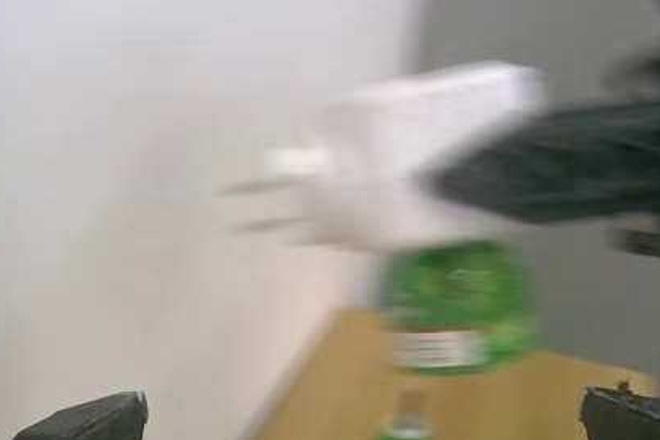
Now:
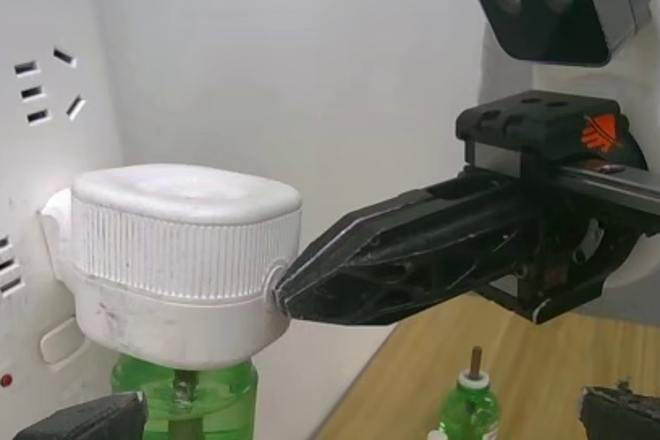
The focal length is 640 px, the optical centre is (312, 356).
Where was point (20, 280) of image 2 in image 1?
out of view
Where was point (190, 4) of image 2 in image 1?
out of view
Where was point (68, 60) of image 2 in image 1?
out of view
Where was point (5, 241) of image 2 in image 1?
out of view
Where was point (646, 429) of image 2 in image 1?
on the gripper
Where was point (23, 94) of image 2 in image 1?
out of view
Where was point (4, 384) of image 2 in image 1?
out of view
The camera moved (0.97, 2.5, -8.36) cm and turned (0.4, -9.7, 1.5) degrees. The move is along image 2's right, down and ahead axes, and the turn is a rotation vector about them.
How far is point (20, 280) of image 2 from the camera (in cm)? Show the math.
Match in image 1: out of view, so can't triangulate
Depth by eye ≈ 18.3 cm
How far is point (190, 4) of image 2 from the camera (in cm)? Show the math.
Match in image 1: out of view, so can't triangulate
Depth by eye ≈ 27.0 cm
